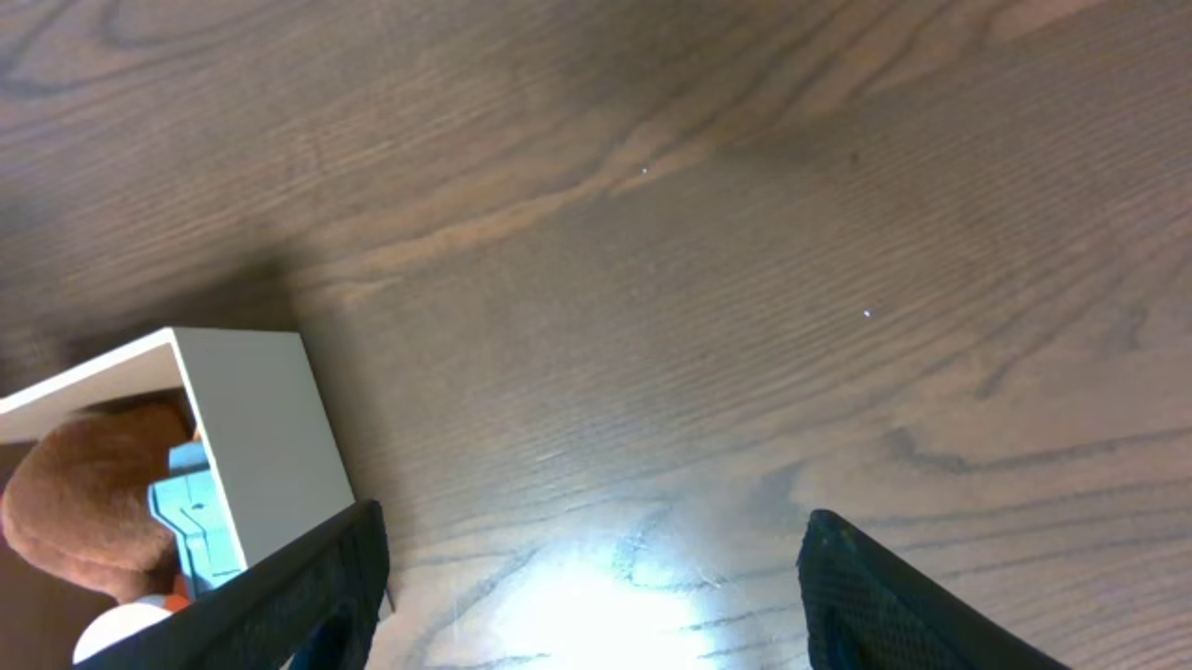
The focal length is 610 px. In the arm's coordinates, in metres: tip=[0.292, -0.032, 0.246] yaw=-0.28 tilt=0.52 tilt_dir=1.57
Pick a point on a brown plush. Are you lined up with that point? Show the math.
Brown plush: at (84, 531)
Going straight down, the gripper lands at: (661, 425)
Error right in the picture ≈ -0.291 m
Error up in the picture ≈ -0.055 m
Picture right, in the arm's axes = (cos(yaw), sin(yaw)) = (cos(-0.28), sin(-0.28)) = (0.961, -0.276)
Picture up, in the arm's axes = (-sin(yaw), cos(yaw)) = (0.276, 0.961)
Move = error right × picture right + error up × picture up = -0.291 × (0.961, -0.276) + (-0.055) × (0.276, 0.961) = (-0.295, 0.027) m
Goal = tip + move = (0.292, -0.032) + (-0.295, 0.027) = (-0.003, -0.005) m
Length of the move = √((-0.295)² + 0.027²) = 0.296 m
Lined up (within 0.02 m)? 0.296 ≥ 0.02, so no
